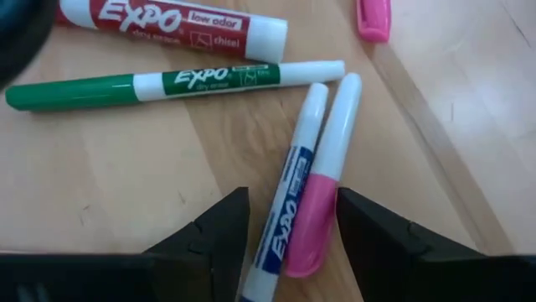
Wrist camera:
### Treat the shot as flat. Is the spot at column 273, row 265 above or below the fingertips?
Below

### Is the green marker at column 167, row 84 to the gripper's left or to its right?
left

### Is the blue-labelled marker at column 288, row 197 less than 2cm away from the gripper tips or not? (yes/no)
Yes

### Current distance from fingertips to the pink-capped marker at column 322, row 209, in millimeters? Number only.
12

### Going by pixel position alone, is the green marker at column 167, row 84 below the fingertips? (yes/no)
No

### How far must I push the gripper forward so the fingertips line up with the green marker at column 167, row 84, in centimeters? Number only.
1.4

